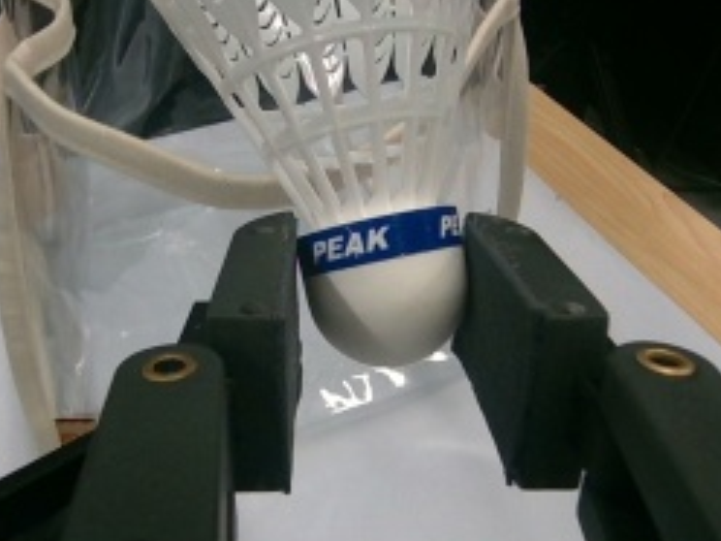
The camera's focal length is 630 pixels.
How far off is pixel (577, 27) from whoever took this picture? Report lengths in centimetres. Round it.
150 centimetres
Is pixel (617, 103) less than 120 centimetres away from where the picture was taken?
no
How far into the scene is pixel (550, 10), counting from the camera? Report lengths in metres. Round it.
1.51 metres
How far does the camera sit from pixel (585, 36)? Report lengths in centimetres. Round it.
150 centimetres
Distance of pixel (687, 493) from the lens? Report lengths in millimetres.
55 millimetres
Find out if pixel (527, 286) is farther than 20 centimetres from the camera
no
